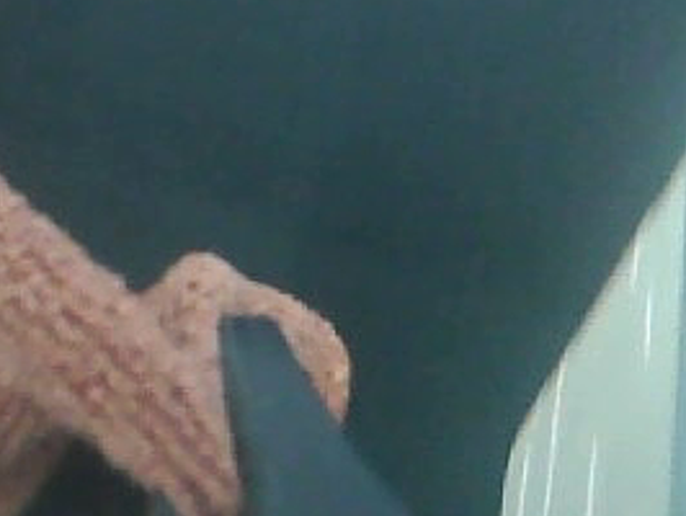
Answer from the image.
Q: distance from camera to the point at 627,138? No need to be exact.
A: Looking through the camera, the point at 627,138 is about 21 in away.
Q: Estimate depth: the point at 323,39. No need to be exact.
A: In camera coordinates, the point at 323,39 has a depth of 21 in.
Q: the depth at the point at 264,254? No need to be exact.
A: The camera's distance to the point at 264,254 comes out to 19 in.
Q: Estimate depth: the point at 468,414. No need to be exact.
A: From the viewpoint of this photo, the point at 468,414 is 18 in away.
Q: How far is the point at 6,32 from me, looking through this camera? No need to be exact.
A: The z-distance from the camera to the point at 6,32 is 19 in.
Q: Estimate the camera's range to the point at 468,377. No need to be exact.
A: In this image, the depth of the point at 468,377 is roughly 19 in.
